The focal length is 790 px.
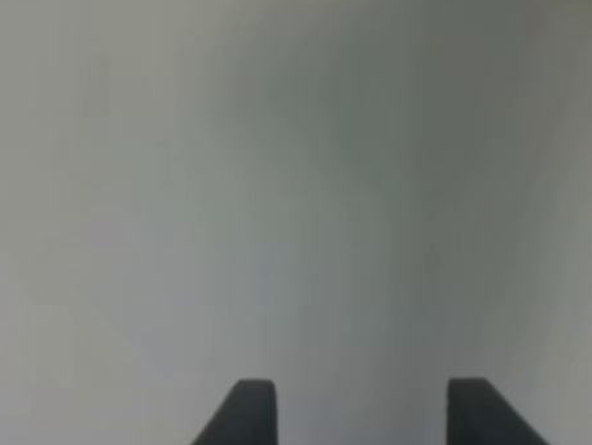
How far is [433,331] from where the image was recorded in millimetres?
290

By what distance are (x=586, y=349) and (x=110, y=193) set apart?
184 millimetres

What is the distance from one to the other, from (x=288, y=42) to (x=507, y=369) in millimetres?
144

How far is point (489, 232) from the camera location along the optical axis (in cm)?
28.5

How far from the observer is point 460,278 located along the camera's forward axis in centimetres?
28.8

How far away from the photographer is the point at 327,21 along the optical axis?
0.291 m

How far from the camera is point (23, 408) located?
0.318 metres

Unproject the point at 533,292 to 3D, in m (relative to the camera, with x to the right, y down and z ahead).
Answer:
(0.086, 0.025, 0.283)

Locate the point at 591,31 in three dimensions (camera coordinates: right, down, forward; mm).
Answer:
(104, -67, 272)

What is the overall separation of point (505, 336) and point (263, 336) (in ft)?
0.295

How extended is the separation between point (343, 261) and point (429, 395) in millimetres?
58

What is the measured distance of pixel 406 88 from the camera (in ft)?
0.943

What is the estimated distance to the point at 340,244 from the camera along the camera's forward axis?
29.5 centimetres

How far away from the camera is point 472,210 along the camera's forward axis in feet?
0.937

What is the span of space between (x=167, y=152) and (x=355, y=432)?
126mm

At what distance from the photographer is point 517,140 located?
0.921 feet

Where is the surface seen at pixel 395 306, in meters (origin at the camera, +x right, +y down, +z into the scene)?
(0.037, 0.031, 0.293)

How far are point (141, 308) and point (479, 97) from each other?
14.9 centimetres
